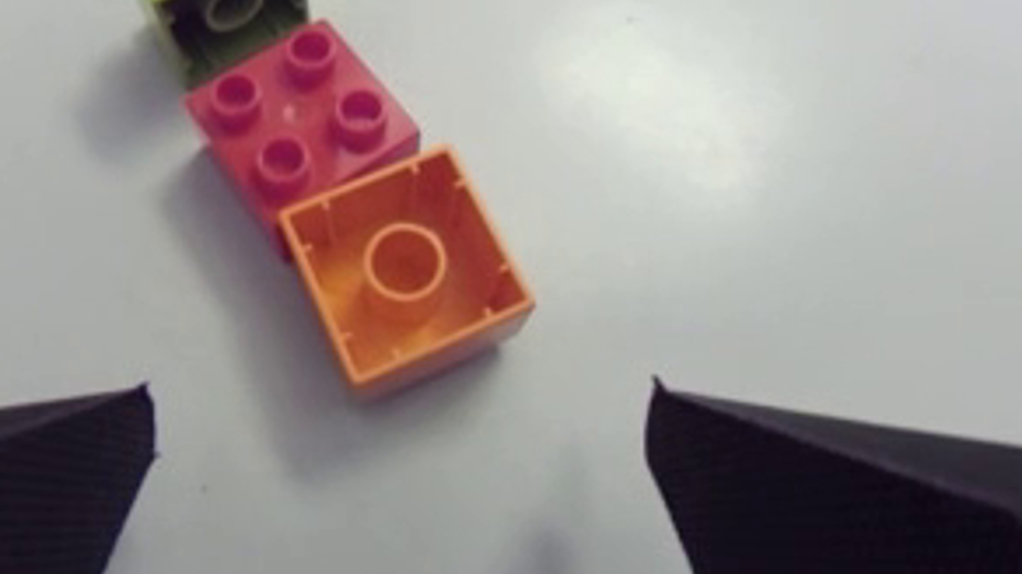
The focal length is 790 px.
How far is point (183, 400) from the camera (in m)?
0.138
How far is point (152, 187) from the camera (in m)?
0.155
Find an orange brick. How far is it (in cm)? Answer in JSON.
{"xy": [411, 278], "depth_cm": 13.3}
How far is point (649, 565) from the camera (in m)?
0.127
